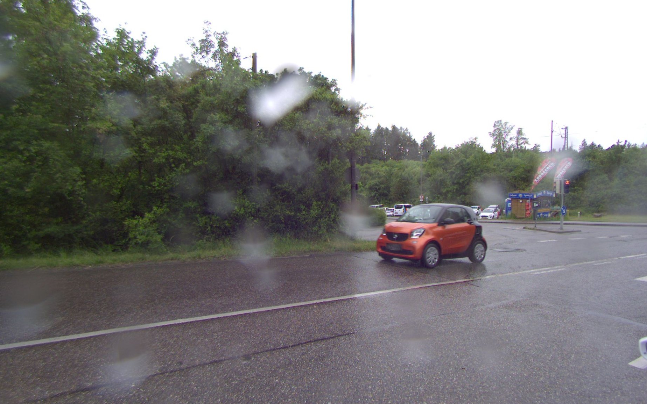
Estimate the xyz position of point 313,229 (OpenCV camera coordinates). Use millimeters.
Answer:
(-342, 872, 11329)

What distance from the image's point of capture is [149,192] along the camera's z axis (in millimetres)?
10798

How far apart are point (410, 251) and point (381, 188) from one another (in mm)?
69121

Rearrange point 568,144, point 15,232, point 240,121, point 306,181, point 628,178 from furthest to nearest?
1. point 568,144
2. point 628,178
3. point 306,181
4. point 240,121
5. point 15,232

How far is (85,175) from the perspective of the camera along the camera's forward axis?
9.57 meters

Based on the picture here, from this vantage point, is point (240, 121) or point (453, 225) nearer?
point (453, 225)

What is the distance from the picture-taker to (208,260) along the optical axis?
8.49 metres

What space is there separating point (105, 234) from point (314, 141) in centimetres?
711

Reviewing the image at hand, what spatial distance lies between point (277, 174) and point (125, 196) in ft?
15.1

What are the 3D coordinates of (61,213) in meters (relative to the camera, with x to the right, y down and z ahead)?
(-7.34, 0.31, 9.61)

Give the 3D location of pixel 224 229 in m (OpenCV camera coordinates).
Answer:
(-3.19, 0.84, 11.15)

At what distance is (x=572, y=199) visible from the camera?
174ft

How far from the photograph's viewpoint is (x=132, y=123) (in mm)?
10357

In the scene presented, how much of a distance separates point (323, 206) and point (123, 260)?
619cm

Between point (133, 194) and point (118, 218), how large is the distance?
0.75m

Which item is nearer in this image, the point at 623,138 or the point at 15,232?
the point at 15,232

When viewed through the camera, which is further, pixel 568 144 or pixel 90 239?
pixel 568 144

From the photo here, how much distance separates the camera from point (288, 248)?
32.3ft

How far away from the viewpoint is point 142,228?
28.9 feet

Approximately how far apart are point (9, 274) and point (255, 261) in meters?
5.06

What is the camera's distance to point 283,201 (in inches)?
445

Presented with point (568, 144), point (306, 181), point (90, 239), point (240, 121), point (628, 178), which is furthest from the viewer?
point (568, 144)

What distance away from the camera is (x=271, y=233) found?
11.4 metres
